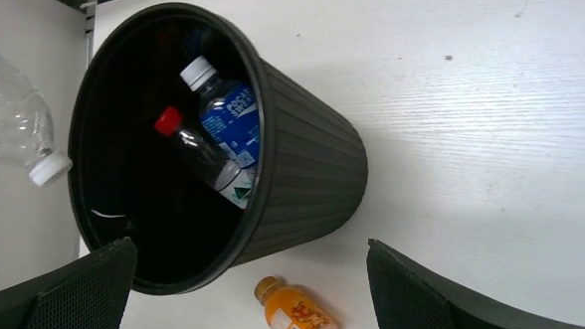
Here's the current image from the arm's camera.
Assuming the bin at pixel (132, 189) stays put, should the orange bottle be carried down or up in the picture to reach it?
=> up
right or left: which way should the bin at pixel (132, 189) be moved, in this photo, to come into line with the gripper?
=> right
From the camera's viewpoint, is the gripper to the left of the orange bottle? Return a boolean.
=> true
